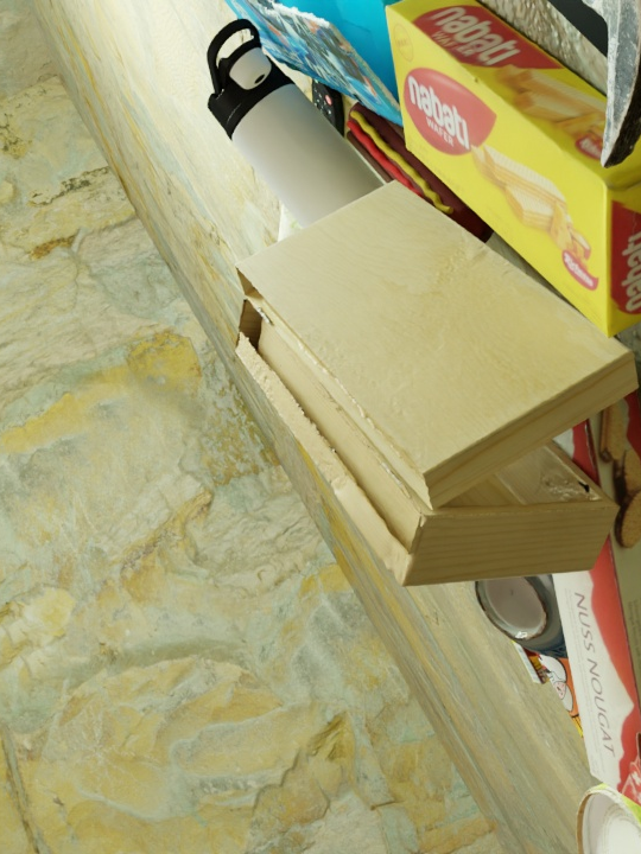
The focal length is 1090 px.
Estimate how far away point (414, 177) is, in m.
0.697
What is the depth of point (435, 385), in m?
0.551
